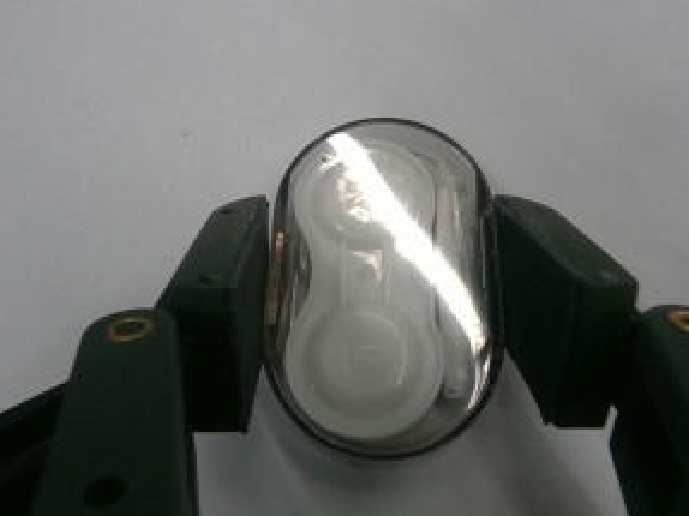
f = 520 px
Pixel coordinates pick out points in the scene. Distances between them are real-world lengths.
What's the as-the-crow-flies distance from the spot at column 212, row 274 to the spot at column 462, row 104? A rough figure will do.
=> Around 8cm.
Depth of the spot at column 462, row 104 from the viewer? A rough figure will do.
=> Around 12cm.
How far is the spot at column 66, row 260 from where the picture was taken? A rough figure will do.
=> Around 11cm.
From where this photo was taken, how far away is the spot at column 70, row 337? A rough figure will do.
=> Around 11cm.
